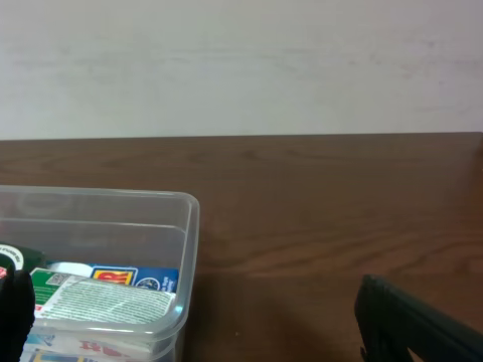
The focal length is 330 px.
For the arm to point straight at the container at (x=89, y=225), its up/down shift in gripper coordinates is 9.5 cm down.
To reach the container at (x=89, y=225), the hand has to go left.
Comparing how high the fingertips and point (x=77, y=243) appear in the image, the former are lower.
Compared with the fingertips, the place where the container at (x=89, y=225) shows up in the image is higher.
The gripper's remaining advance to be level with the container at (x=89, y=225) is 18.7 cm.
